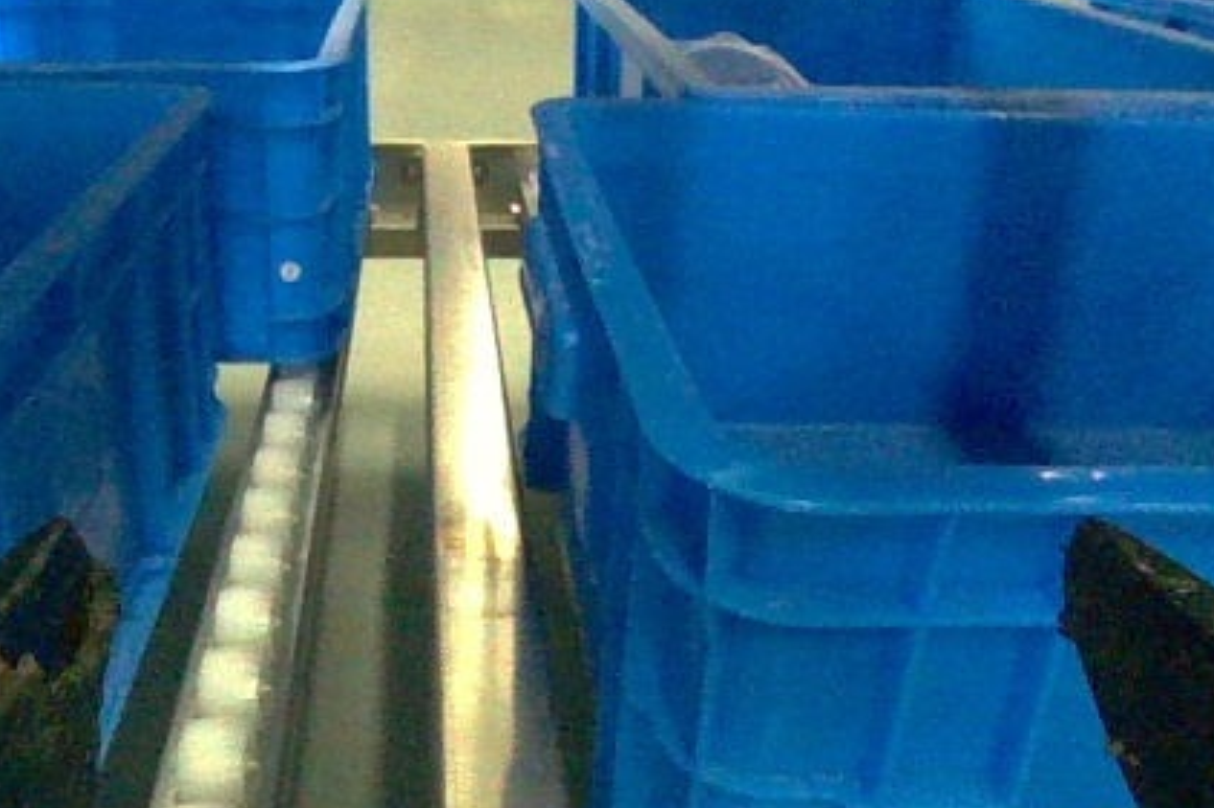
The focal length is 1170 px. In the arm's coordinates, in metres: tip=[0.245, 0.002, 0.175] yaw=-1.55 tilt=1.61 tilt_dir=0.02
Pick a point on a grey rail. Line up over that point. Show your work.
Grey rail: pixel (461, 544)
Where the gripper would land: below the image
Offset right in the image ~ -0.017 m
Offset up in the image ~ 0.301 m
Image right, in the arm's axes = (cos(yaw), sin(yaw)) = (cos(-1.55), sin(-1.55)) = (0.021, -1.000)
Image up, in the arm's axes = (-sin(yaw), cos(yaw)) = (1.000, 0.021)
Move = offset right * image right + offset up * image up = -0.017 * (0.021, -1.000) + 0.301 * (1.000, 0.021) = (0.301, 0.023) m
Target = tip + move = (0.245, 0.002) + (0.301, 0.023) = (0.546, 0.025) m
Distance to move = sqrt(0.301**2 + 0.023**2) = 0.302 m
Lined up before moving (within 0.02 m)? 0.302 >= 0.02, so no
